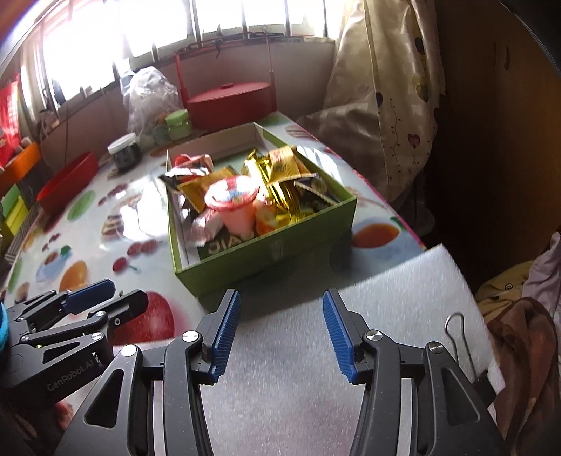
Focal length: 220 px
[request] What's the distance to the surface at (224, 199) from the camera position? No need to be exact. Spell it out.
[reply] sixteen centimetres
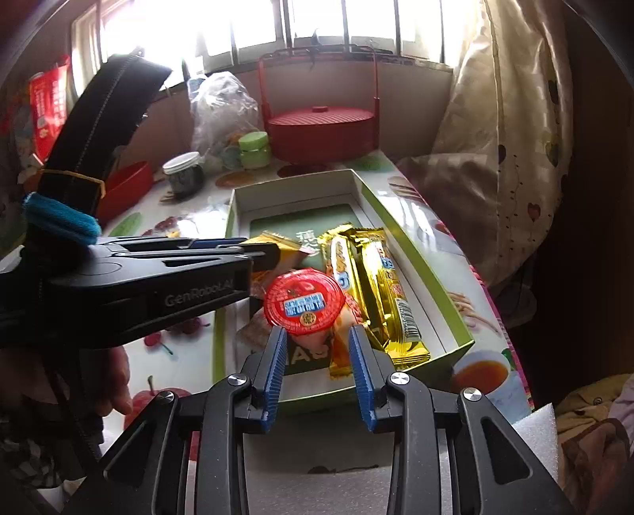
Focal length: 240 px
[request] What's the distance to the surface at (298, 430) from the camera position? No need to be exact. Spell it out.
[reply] twelve centimetres
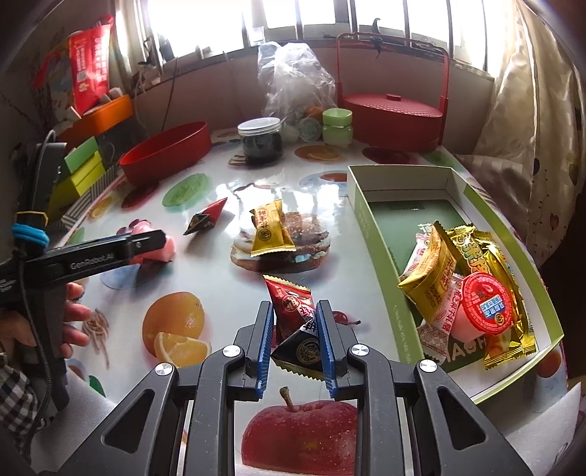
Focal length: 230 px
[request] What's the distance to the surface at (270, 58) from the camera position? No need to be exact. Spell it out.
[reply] thirty-two centimetres
